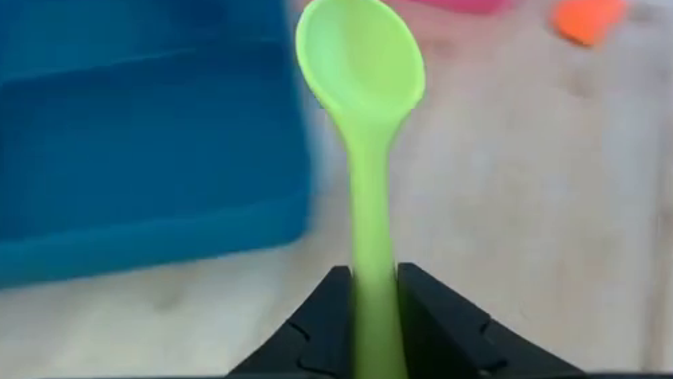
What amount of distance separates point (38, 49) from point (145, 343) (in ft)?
0.732

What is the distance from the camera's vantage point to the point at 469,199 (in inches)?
10.19

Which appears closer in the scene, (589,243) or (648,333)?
(648,333)

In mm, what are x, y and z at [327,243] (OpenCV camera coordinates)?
(-6, 31, 249)

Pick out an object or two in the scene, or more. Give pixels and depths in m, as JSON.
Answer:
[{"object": "bowl", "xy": [360, 50], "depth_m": 0.147}, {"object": "blue tray", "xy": [97, 160], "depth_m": 0.281}]

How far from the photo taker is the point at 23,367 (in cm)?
22.0

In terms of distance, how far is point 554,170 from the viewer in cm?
26.6

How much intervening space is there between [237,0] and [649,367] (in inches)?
12.64

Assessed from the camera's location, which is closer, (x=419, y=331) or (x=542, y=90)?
(x=419, y=331)

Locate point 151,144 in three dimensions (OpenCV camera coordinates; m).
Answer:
(-0.123, -0.030, 0.286)

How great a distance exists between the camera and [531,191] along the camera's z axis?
0.852 ft

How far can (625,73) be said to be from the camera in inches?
11.82

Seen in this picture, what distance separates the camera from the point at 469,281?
0.235 metres

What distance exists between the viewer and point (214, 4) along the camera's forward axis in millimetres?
299

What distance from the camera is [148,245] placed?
203 mm

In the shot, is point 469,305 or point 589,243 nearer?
point 469,305

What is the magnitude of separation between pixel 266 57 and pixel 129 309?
193 mm

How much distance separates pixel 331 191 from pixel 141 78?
0.549 feet
